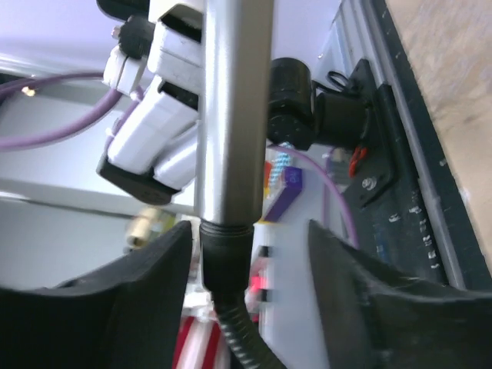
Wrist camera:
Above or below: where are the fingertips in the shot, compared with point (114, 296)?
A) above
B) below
A)
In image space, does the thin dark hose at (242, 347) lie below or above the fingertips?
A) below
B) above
A)
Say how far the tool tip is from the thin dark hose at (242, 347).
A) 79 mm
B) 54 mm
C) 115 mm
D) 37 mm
B)
